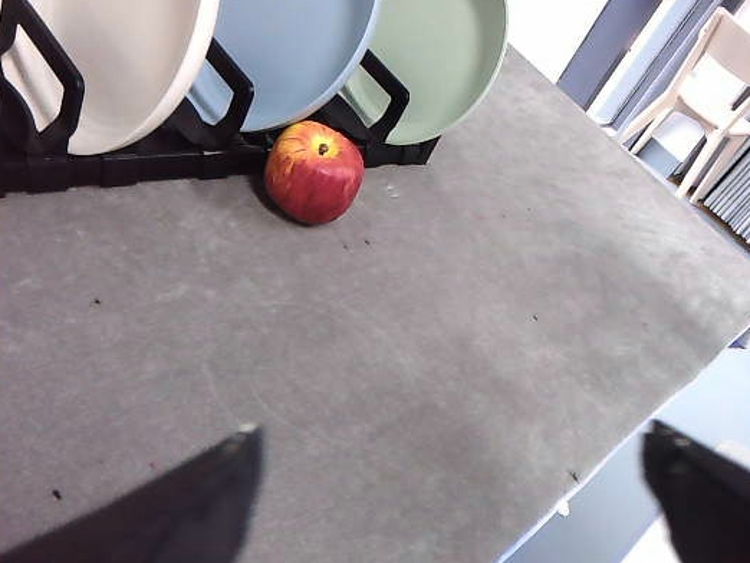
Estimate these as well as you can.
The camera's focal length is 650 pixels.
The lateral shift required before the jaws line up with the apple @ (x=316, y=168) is 10.1 cm to the left.
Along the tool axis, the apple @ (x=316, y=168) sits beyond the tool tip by 36.6 cm.
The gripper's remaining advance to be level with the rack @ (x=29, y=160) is 28.9 cm.
